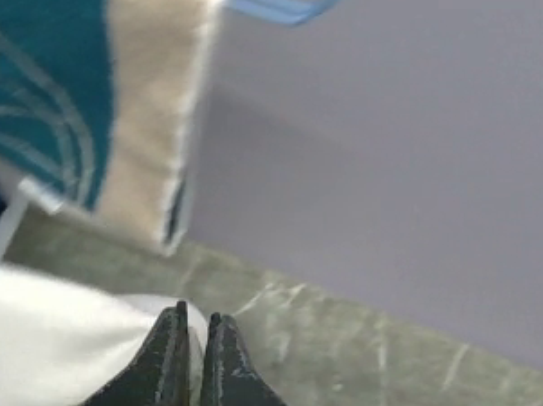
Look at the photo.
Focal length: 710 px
In this picture, how far from the camera is the spot at pixel 379,239? Answer: 622 mm
What is the distance between the camera and the spot at pixel 128,98? Answer: 361 mm
Where along the depth axis is the spot at pixel 35,210, counting from the camera? Answer: 638 mm
how far apart the spot at pixel 251,338 and the spot at pixel 350,80 Answer: 263 mm
